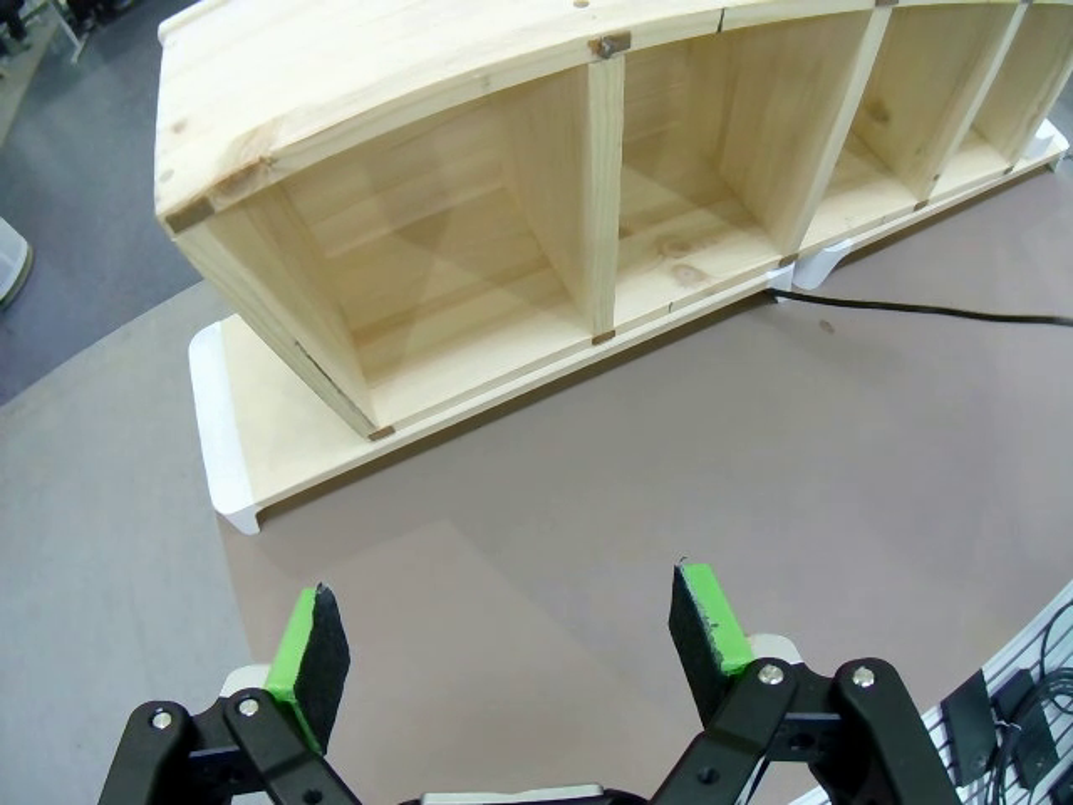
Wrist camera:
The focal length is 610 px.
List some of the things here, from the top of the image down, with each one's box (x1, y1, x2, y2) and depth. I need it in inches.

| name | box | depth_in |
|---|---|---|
| wooden shelf unit | [156, 0, 1073, 441] | 20.3 |
| wooden board | [156, 0, 758, 231] | 9.1 |
| wooden board | [853, 3, 1023, 200] | 15.7 |
| wooden board | [686, 10, 889, 253] | 15.6 |
| wooden board | [498, 59, 624, 335] | 12.3 |
| wooden board | [191, 141, 1068, 533] | 19.1 |
| wooden board | [178, 188, 377, 436] | 11.6 |

